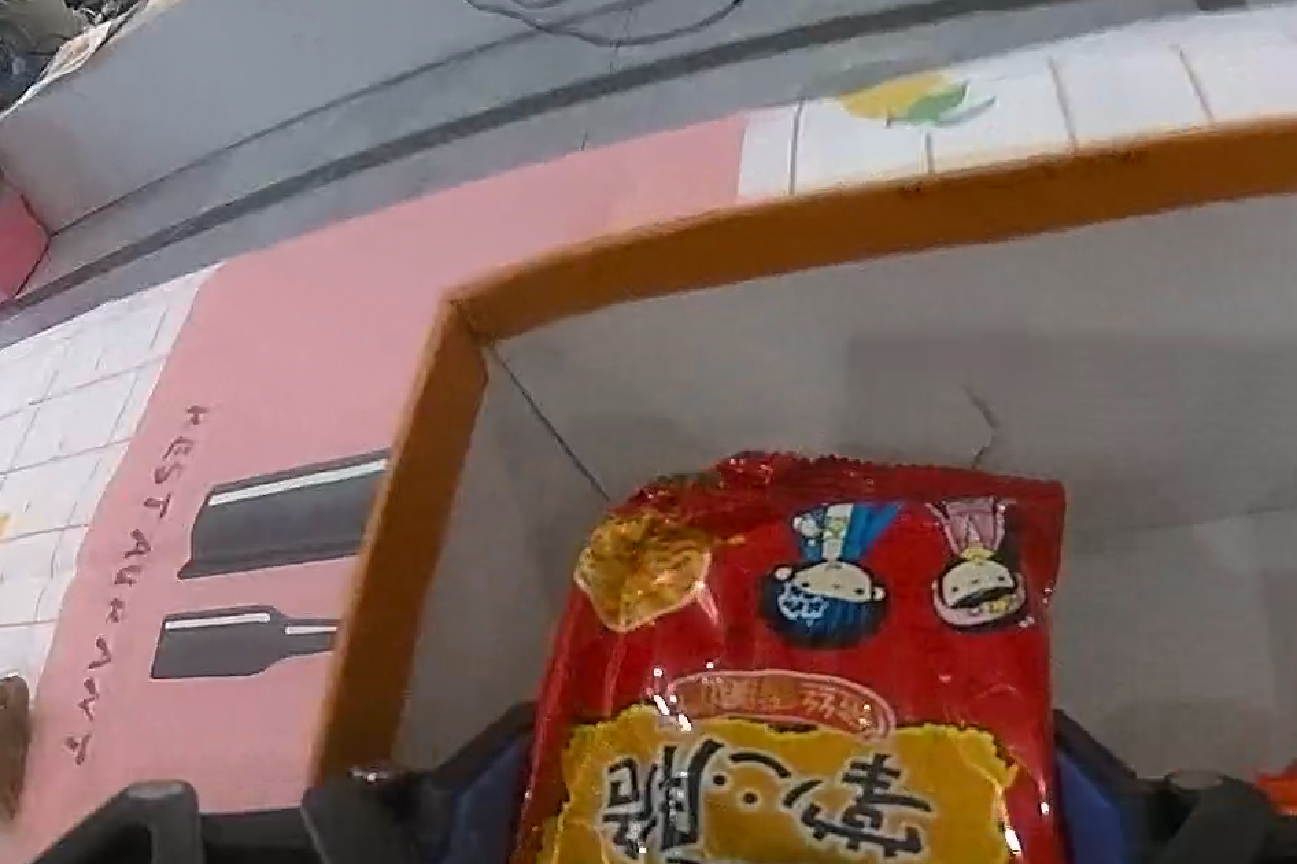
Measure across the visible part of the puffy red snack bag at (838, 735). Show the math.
Physical size ≈ 6.2 cm
Edge pixels: (535, 740), (1051, 733)
Size in the image = √((1051 - 535)² + (740 - 733)²) = 516 px
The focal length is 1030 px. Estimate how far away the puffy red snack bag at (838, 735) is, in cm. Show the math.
Distance = focal length · physical size / size in the image = 1030 · 6.2 / 516 = 12.4 cm
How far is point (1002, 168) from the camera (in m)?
0.152
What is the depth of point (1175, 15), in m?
1.017
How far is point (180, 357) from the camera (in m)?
0.421
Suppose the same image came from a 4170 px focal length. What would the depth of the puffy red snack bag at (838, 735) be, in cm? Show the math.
Distance = focal length · physical size / size in the image = 4170 · 6.2 / 516 = 50.1 cm
